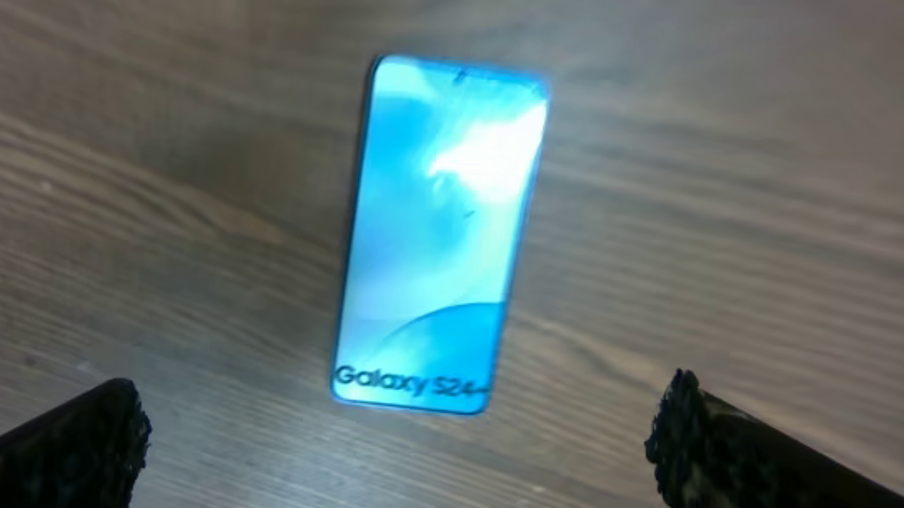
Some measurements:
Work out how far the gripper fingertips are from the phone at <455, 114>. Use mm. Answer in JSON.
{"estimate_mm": 158}

